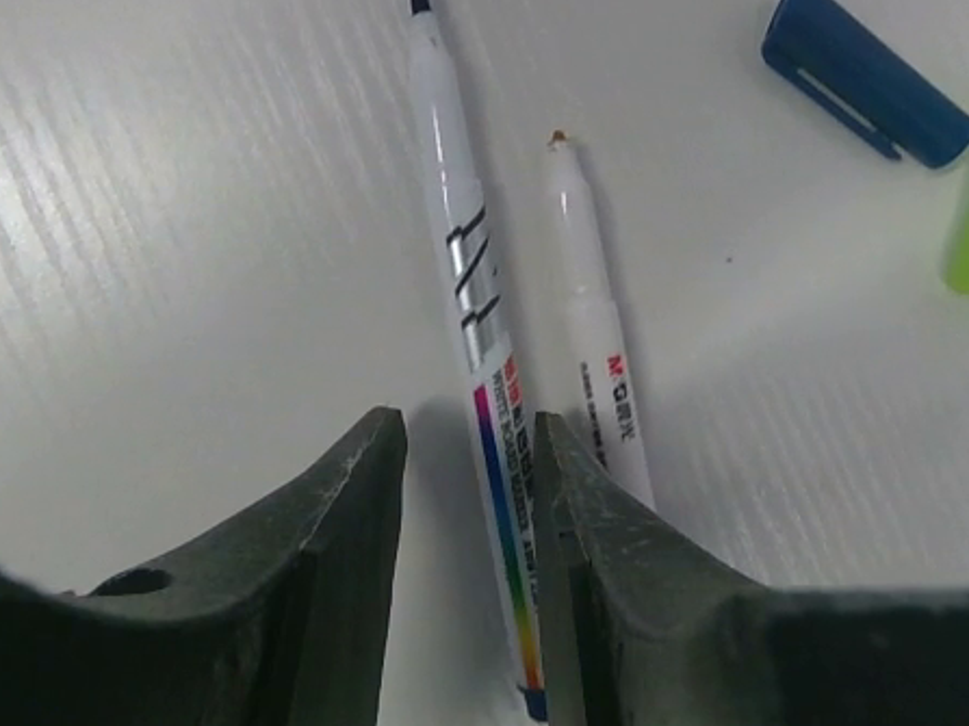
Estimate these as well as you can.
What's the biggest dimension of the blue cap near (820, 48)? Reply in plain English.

Around 1.6in long.

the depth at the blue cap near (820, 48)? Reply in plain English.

Roughly 5.7in.

